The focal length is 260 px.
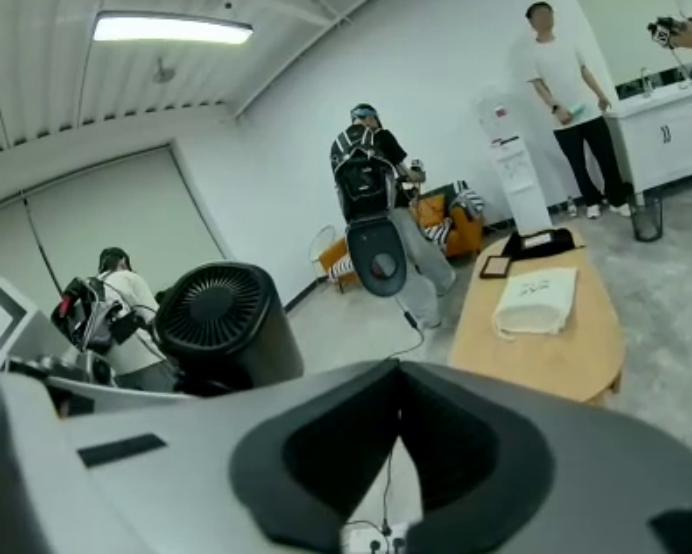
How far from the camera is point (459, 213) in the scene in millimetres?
1785

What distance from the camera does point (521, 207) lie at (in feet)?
5.74

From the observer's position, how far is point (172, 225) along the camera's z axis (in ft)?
8.81

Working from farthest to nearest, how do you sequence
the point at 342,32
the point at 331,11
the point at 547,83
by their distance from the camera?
1. the point at 342,32
2. the point at 331,11
3. the point at 547,83

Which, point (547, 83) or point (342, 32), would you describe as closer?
point (547, 83)

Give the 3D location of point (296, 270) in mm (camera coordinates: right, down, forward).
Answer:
(-645, -75, 3547)

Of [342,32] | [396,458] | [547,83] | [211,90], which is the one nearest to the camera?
[396,458]

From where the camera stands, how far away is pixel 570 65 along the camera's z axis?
1067 millimetres

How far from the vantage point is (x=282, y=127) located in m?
2.87

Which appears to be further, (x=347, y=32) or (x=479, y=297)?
(x=347, y=32)

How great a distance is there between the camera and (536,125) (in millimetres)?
1575

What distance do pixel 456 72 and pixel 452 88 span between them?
0.471ft

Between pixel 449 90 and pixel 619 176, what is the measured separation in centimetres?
161.2

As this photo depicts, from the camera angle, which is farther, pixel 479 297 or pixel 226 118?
pixel 226 118

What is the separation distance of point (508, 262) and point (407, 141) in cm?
180.4

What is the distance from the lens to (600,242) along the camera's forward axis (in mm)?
1220

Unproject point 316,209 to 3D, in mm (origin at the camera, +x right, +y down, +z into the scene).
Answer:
(-381, -818, 3219)

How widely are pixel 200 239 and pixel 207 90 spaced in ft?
5.44

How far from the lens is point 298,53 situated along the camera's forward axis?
2.19m

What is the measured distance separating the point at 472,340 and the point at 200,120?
11.673ft

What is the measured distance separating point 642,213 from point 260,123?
12.719 feet

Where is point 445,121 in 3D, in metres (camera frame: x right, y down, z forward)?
(0.846, -1.377, 1.968)

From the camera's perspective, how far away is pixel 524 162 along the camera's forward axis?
5.186ft
